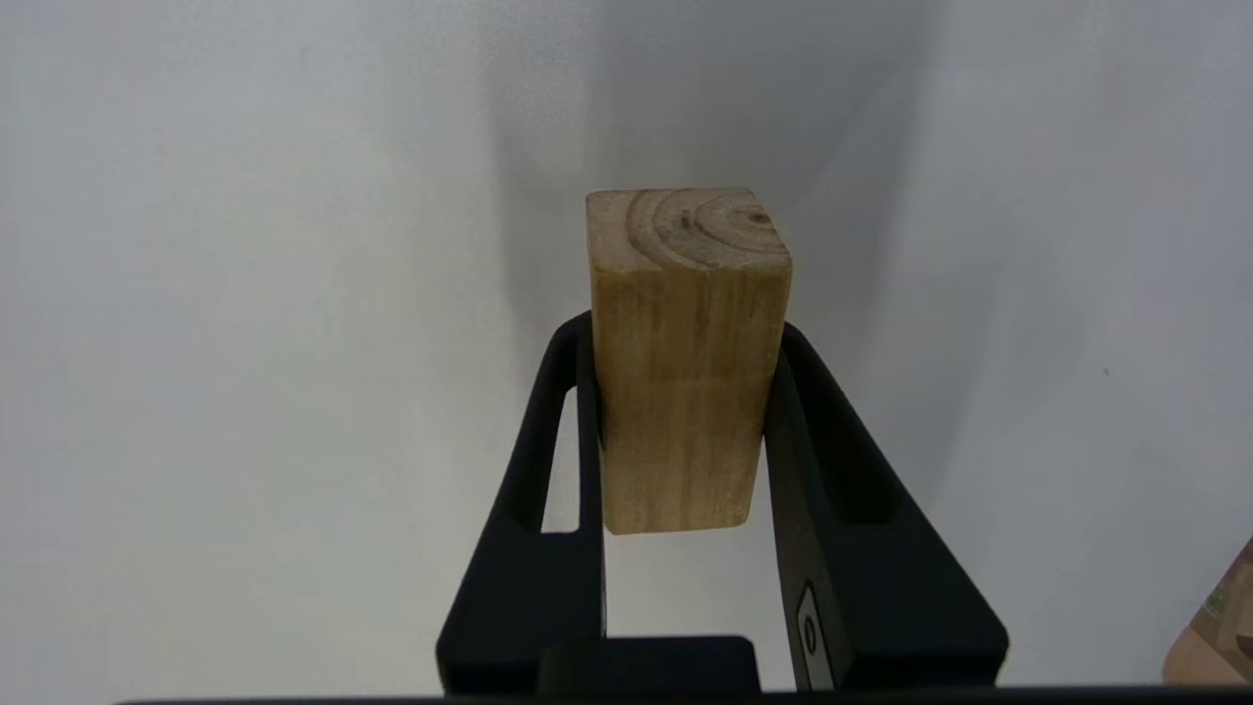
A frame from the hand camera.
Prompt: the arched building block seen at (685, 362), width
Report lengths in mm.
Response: 28 mm.

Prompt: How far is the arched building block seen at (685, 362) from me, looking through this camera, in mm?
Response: 98 mm.

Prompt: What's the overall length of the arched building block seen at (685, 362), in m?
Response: 0.063 m.

